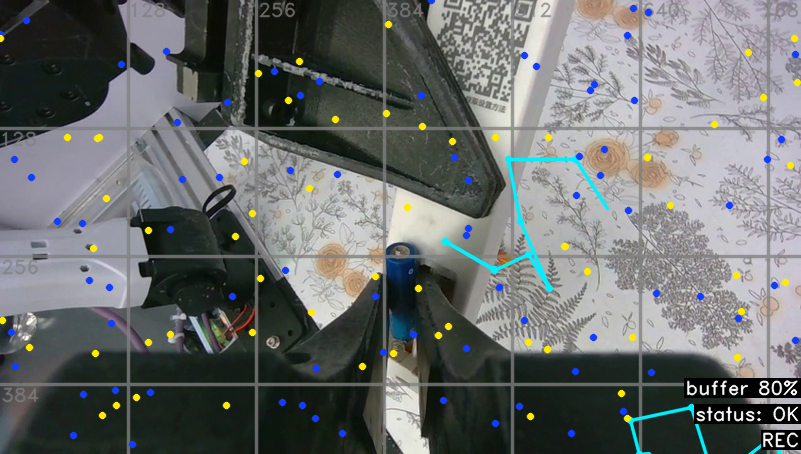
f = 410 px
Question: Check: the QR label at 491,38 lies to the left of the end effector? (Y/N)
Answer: N

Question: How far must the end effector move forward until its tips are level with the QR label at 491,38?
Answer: roughly 0.025 meters

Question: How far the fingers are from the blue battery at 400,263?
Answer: roughly 0.020 meters

